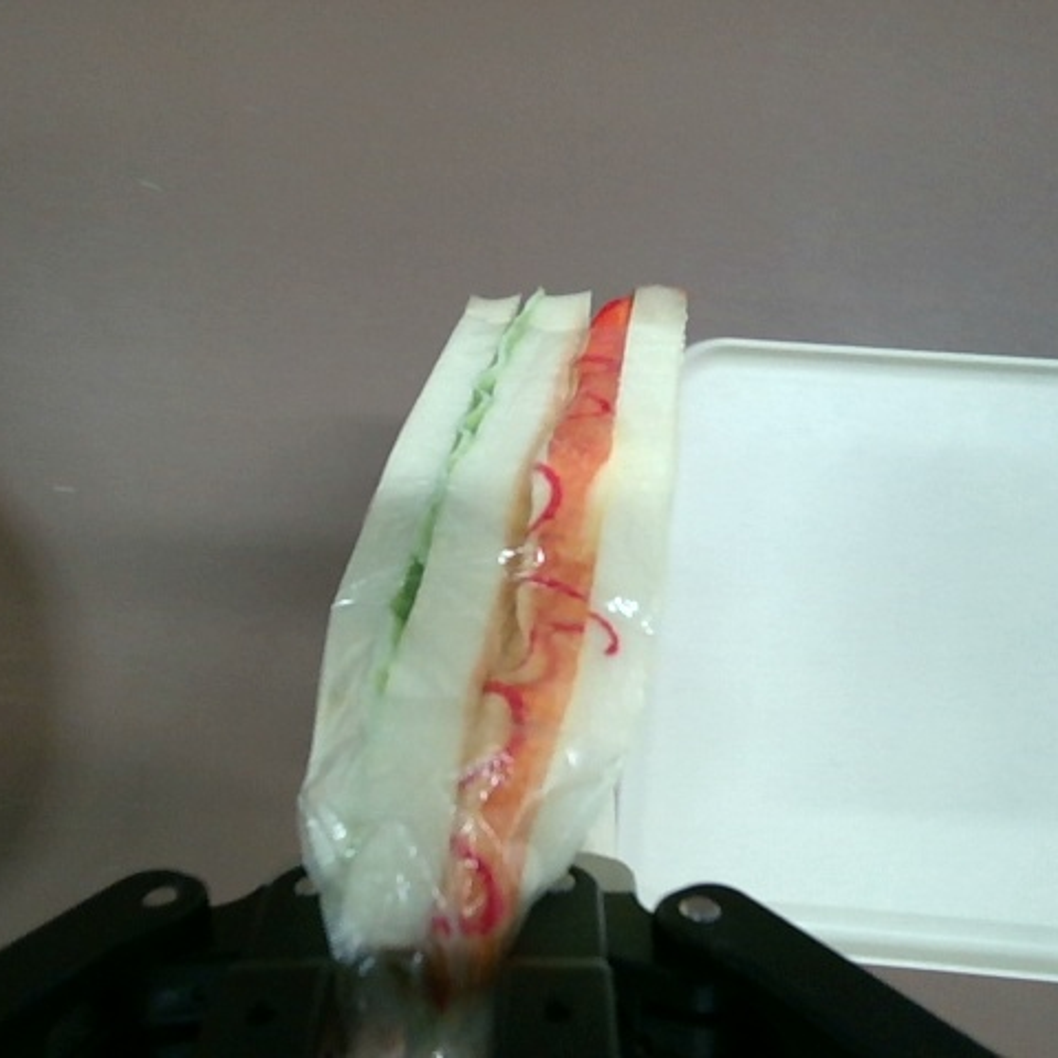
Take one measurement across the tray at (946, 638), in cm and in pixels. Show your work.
Physical span ≈ 26.9 cm
Opposite edges: (927, 969), (964, 356)
Apparent span = sqrt((964 - 927)^2 + (969 - 356)^2) = 614 px
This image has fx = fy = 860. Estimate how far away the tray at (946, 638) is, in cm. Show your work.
Depth = focal length * physical span / apparent span = 860 * 26.9 / 614 = 37.7 cm
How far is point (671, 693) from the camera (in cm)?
37.4
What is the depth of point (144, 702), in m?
0.394
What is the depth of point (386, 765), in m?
0.116
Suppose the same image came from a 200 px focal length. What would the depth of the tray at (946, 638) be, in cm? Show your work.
Depth = focal length * physical span / apparent span = 200 * 26.9 / 614 = 8.8 cm
